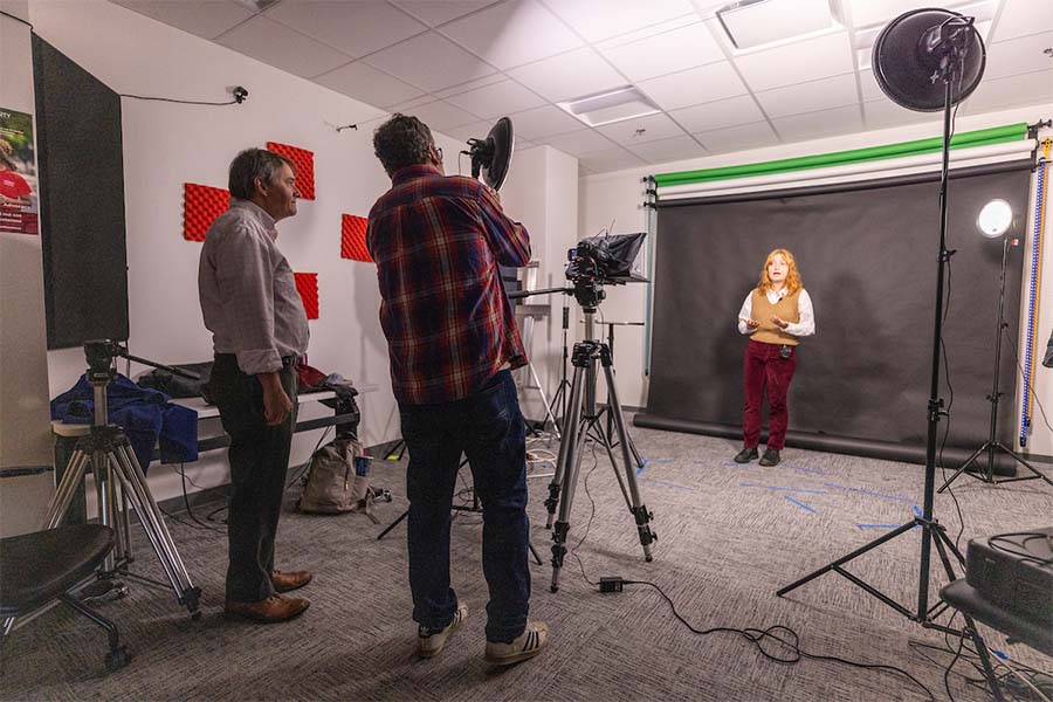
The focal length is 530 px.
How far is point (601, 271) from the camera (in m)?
2.02
